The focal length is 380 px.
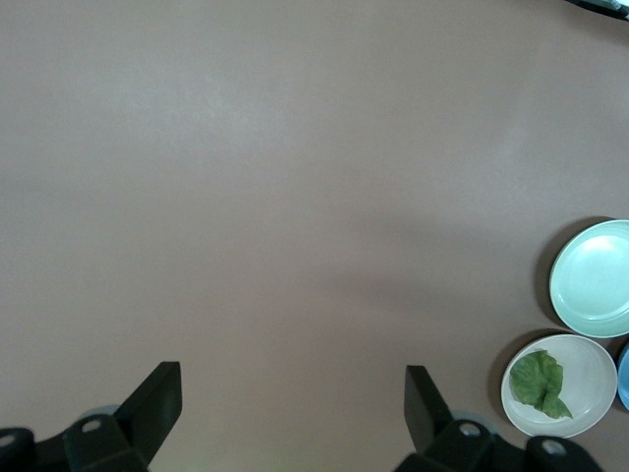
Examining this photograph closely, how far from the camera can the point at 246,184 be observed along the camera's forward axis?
59.7 cm

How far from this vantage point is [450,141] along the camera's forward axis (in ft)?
1.925

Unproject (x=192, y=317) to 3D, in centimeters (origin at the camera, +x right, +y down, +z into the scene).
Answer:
(-21.1, 12.9, 63.8)

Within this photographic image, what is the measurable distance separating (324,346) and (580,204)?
1.566 feet

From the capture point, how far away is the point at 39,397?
0.664 m

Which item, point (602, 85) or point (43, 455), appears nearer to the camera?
point (43, 455)

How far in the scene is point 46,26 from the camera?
549 millimetres

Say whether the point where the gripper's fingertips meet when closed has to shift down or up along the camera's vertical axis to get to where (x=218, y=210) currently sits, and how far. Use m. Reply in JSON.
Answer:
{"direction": "up", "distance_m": 0.109}

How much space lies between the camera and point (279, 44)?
21.95 inches

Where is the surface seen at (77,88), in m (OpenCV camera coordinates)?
(-0.361, -0.227, 0.566)

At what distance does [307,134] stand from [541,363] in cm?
54.7

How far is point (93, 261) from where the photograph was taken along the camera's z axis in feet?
2.027

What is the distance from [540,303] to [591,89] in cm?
34.4

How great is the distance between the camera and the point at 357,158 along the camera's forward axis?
1.937ft

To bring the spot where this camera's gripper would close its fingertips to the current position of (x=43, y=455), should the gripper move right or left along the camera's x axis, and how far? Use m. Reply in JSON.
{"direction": "left", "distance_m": 0.062}

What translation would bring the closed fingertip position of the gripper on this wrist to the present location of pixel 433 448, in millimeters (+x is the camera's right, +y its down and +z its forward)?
(40, -9, -69)

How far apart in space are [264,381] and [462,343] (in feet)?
1.140

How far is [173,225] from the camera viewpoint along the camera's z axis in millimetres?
608

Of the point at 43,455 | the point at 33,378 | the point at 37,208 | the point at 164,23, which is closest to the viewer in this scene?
the point at 43,455

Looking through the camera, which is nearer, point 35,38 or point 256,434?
point 35,38

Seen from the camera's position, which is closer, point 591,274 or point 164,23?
point 164,23

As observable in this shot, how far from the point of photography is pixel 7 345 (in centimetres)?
64.4

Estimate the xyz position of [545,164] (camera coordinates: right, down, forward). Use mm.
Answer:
(360, -119, 595)

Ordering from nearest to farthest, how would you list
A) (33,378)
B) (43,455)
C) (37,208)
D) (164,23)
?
(43,455)
(164,23)
(37,208)
(33,378)

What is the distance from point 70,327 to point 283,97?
0.521 m

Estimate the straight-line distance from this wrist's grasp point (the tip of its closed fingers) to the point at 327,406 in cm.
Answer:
56.0

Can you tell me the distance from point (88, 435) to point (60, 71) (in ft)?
2.093
